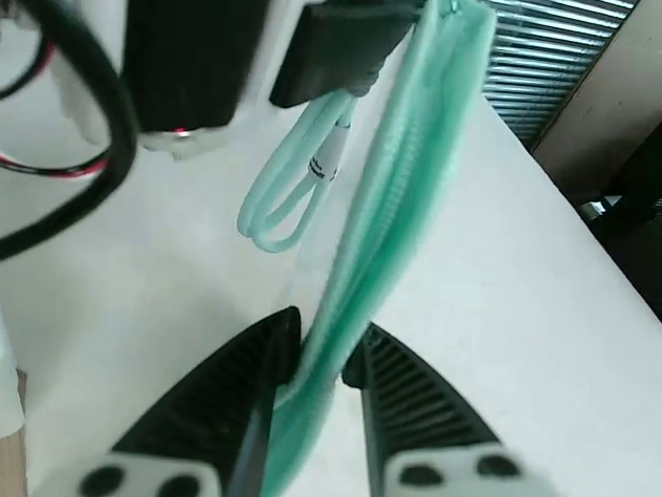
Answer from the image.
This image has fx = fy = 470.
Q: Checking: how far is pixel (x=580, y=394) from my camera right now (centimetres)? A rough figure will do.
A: Approximately 35 centimetres.
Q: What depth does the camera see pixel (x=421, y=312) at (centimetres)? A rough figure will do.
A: Approximately 34 centimetres.
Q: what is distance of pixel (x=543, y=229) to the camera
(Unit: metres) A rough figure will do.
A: Approximately 0.45 metres.
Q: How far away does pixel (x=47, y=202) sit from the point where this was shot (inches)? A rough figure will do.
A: Approximately 11 inches.
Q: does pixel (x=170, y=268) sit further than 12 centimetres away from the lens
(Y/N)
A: Y.
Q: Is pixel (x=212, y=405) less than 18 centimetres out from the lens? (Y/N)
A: Y.
